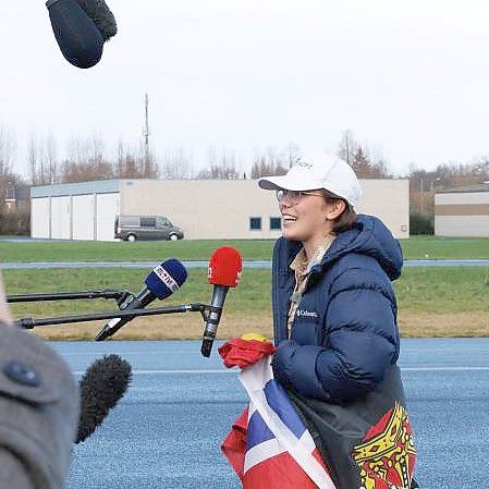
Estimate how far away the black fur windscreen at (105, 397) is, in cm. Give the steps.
Edge pixels: (131, 369), (74, 441)
Actual span: about 24.0 cm
Span in the image = sqrt((131 - 74)^2 + (441 - 369)^2) = 92 px
Focal length: about 1360 px
Depth = focal length * actual span / span in the image = 1360 * 24.0 / 92 = 354.8 cm
